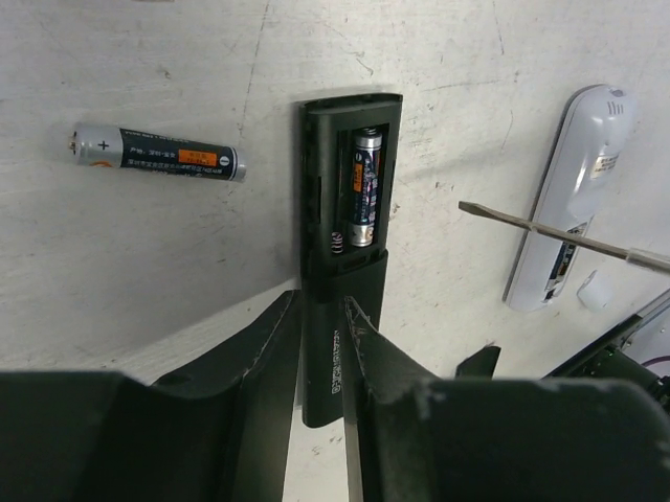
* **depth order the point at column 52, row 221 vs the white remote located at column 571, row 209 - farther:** the white remote located at column 571, row 209
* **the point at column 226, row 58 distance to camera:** 0.11 m
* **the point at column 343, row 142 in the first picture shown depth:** 0.13 m
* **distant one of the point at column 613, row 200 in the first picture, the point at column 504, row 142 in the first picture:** the point at column 613, row 200 in the first picture
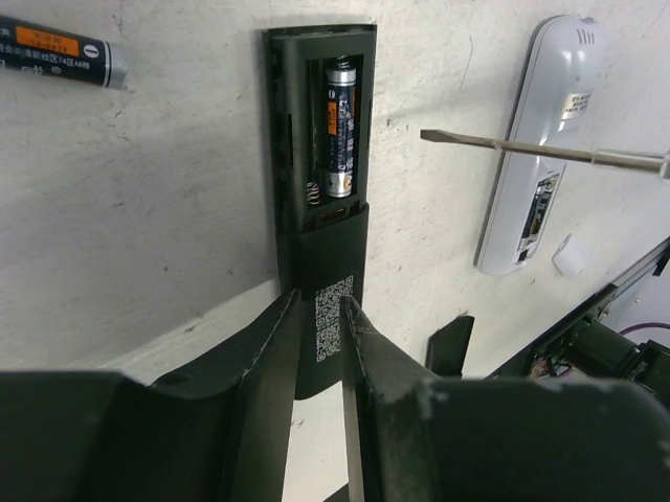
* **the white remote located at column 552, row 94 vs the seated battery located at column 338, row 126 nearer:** the seated battery
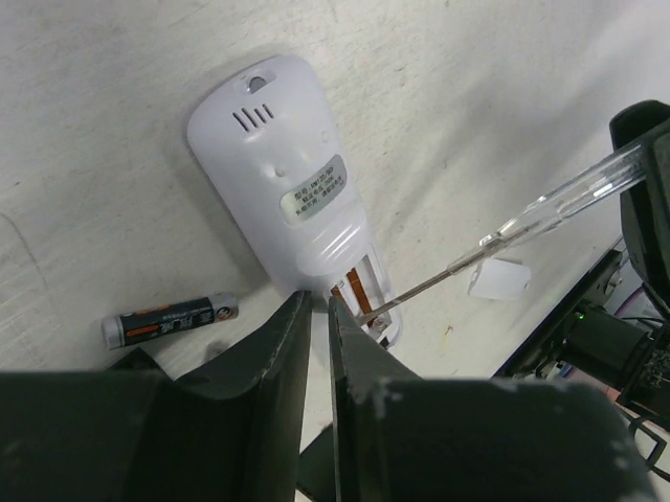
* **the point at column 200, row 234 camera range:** 0.13 m
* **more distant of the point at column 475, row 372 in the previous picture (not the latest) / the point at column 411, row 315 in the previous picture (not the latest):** the point at column 475, row 372 in the previous picture (not the latest)
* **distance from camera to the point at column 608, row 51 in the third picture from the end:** 0.20 m
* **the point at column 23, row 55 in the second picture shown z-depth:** 0.08 m
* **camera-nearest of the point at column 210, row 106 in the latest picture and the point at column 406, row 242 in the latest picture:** the point at column 210, row 106 in the latest picture
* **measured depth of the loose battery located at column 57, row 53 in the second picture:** 0.08 m
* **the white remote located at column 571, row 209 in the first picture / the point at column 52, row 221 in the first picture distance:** 0.24 m
